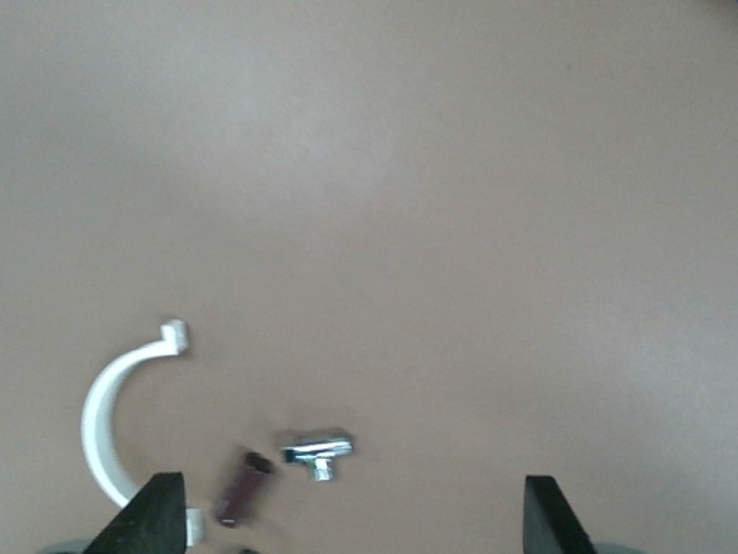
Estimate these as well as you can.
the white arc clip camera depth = 520 millimeters
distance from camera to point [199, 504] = 530 millimeters
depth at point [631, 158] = 473 millimeters
